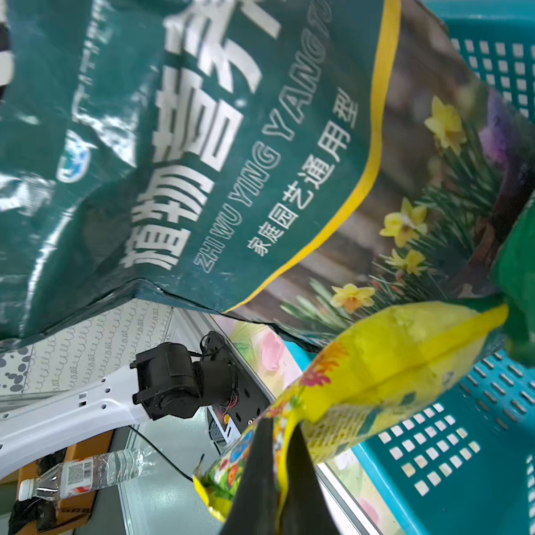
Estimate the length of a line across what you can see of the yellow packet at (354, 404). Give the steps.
Physical span ≈ 3.1 cm
Endpoints: (318, 354), (376, 433)
Span in the image = sqrt((376 - 318)^2 + (433 - 354)^2) = 98 px
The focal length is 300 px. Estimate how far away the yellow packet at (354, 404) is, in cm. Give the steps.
Depth = focal length * physical span / span in the image = 300 * 3.1 / 98 = 9.5 cm
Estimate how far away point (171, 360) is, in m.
0.42
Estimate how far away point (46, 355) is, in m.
0.62
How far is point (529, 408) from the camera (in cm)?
21.8
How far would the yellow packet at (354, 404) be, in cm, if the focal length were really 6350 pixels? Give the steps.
Depth = focal length * physical span / span in the image = 6350 * 3.1 / 98 = 200.9 cm
